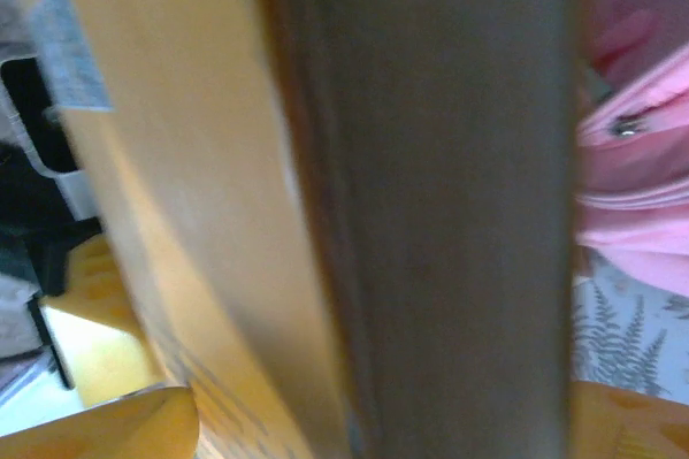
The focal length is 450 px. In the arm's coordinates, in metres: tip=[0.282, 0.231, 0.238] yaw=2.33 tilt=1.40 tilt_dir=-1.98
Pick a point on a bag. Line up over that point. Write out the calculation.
Bag: pixel (658, 143)
Going straight down, the gripper lands at: (377, 405)
Error right in the image: about 0.029 m
Error up in the image: about 0.108 m
Image right, in the arm's axes = (cos(yaw), sin(yaw)) = (cos(2.33), sin(2.33)) = (-0.688, 0.725)
Image up, in the arm's axes = (-sin(yaw), cos(yaw)) = (-0.725, -0.688)
Move = error right * image right + error up * image up = 0.029 * (-0.688, 0.725) + 0.108 * (-0.725, -0.688) = (-0.098, -0.053) m
New position = tip + move = (0.282, 0.231) + (-0.098, -0.053) = (0.184, 0.178) m
Length of the move = sqrt((-0.098)^2 + (-0.053)^2) = 0.111 m
Lined up to begin with (within 0.02 m)? 0.111 >= 0.02, so no
